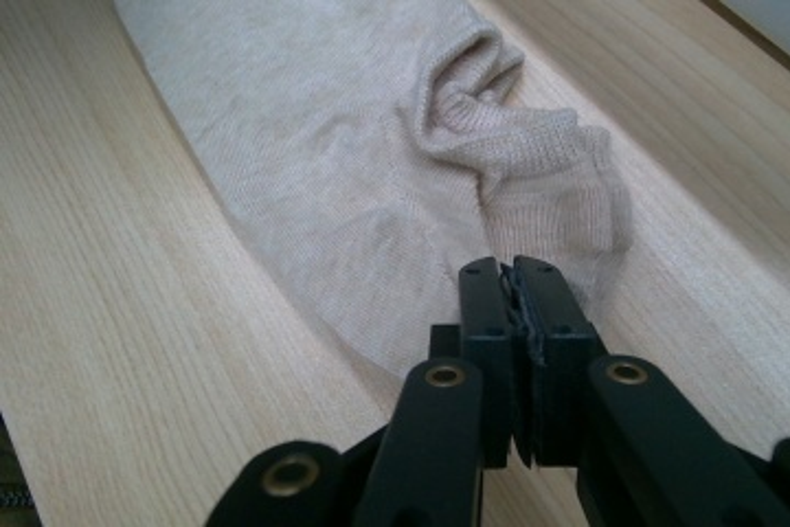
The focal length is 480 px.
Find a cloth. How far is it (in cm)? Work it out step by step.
Position in the image: (389, 178)
Edges: (230, 218), (521, 55)
Size in pixels = √((521 - 230)² + (218 - 55)²) = 334 px
Real size ≈ 9.4 cm
Depth = focal length × real size / size in pixels = 480 × 9.4 / 334 = 13.5 cm
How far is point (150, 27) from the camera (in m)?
0.16
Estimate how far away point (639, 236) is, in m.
0.12
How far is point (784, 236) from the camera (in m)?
0.12
